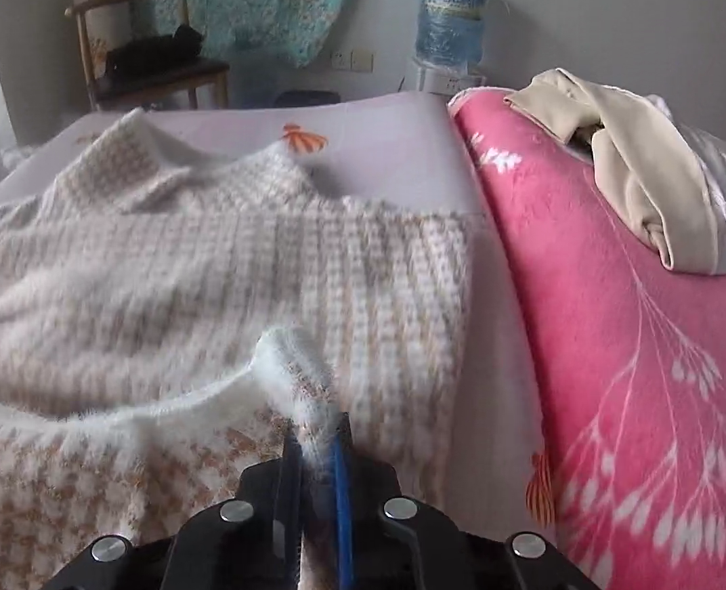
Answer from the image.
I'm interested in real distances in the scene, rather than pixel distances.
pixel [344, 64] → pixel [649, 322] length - 1672 mm
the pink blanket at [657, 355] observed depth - 216 mm
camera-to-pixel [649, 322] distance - 236 mm
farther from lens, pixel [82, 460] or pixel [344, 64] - Pixel [344, 64]
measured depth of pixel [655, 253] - 303 mm
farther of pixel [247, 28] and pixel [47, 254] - Pixel [247, 28]
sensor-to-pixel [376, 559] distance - 67 mm
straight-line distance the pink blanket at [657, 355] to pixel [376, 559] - 239 mm
